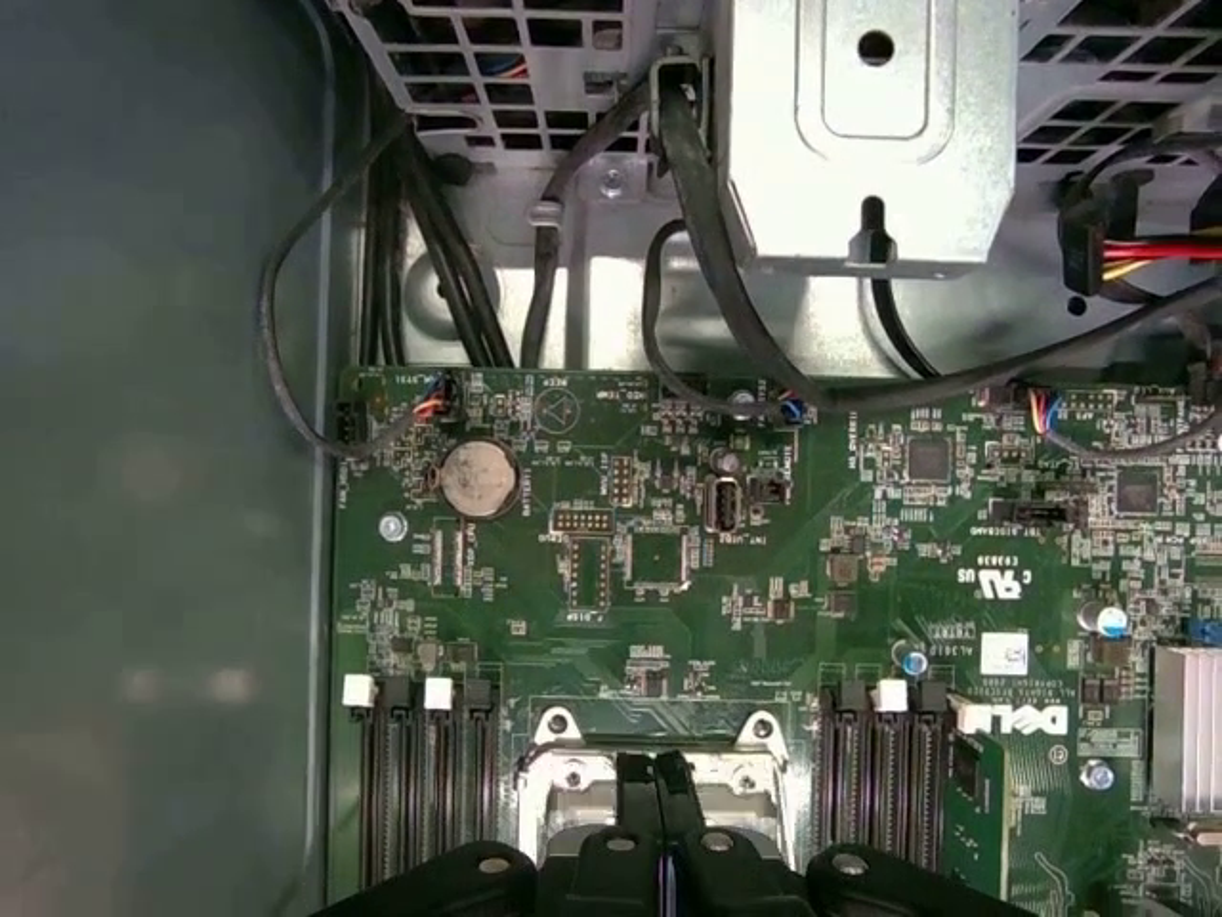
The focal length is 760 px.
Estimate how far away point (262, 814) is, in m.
0.174
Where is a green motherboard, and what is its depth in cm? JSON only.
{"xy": [940, 597], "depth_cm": 20.6}
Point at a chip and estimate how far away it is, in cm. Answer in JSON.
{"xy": [927, 449], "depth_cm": 20.6}
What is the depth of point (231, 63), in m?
0.151
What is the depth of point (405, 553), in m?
0.206
